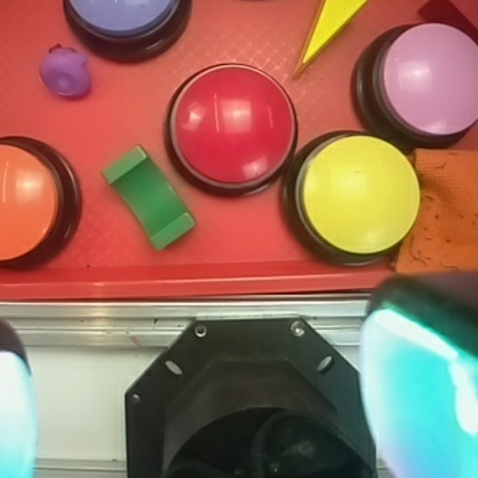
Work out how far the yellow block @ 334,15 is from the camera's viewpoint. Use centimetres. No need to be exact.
28 cm

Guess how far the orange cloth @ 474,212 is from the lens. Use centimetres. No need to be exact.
27 cm

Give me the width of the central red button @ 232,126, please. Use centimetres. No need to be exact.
8 cm

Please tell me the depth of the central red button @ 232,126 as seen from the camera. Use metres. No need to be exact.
0.28 m

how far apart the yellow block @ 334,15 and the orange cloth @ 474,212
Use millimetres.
150 mm

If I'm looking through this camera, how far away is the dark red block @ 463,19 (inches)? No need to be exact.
11 in

